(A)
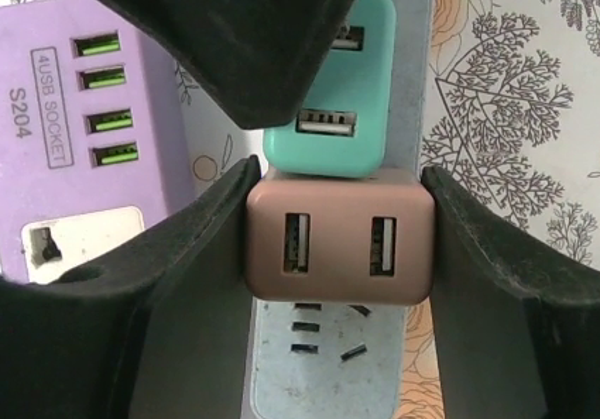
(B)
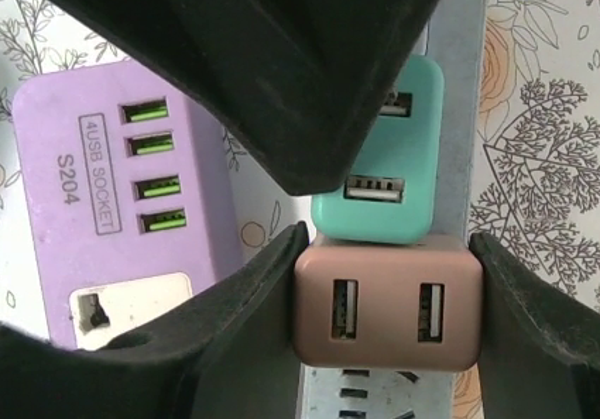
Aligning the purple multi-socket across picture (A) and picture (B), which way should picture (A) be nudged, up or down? down
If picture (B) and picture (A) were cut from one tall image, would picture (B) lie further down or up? up
